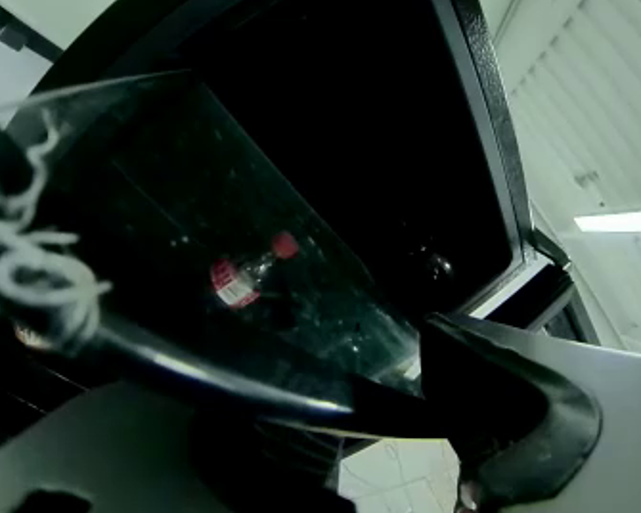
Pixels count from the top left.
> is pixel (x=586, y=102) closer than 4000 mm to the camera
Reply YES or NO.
YES
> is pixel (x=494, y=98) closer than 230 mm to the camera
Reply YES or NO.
YES
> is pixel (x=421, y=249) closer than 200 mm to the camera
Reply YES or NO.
NO
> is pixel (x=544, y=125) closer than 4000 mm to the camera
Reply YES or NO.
YES
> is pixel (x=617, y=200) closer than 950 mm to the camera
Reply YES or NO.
NO
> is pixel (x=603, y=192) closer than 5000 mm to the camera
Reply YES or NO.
YES
